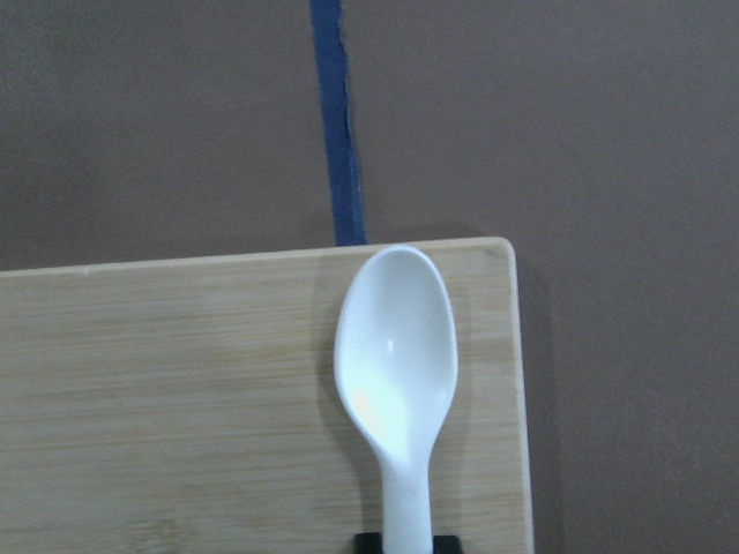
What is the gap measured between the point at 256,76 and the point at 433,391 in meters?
0.113

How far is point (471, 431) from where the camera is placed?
15.9 centimetres

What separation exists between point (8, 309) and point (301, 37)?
123 millimetres

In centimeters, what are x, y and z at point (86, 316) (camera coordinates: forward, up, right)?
(16.1, -1.1, -8.5)

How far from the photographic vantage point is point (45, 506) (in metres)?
0.163

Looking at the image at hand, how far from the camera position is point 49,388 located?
162 millimetres

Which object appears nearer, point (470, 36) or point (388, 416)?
point (388, 416)

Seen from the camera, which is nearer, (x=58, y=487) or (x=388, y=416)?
(x=388, y=416)

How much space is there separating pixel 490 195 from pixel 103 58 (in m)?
0.133

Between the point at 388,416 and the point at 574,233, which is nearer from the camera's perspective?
the point at 388,416

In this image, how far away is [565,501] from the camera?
0.175m

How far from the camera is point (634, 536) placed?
176mm

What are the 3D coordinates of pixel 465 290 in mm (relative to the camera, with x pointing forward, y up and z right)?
(158, -3, 28)

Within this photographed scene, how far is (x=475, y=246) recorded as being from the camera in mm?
159

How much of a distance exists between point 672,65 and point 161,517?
0.214 meters

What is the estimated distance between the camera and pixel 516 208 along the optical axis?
173 millimetres

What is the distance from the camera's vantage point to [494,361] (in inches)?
6.24

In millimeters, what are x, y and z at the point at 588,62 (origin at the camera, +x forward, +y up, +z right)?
(172, 70, 70)

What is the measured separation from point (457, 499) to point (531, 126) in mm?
118

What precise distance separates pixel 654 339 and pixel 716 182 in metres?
0.054

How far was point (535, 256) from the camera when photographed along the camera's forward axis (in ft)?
0.566
